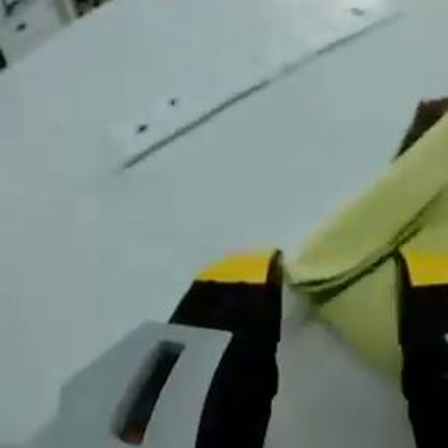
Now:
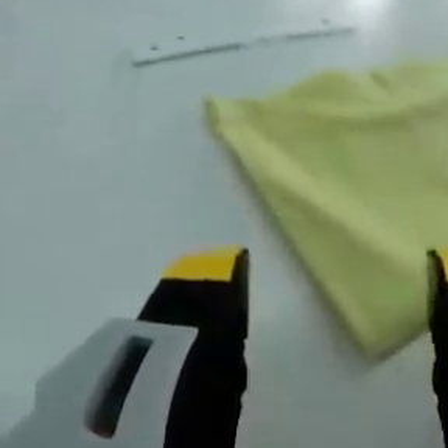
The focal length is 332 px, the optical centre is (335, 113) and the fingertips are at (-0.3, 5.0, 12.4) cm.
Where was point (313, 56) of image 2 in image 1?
[361, 66]
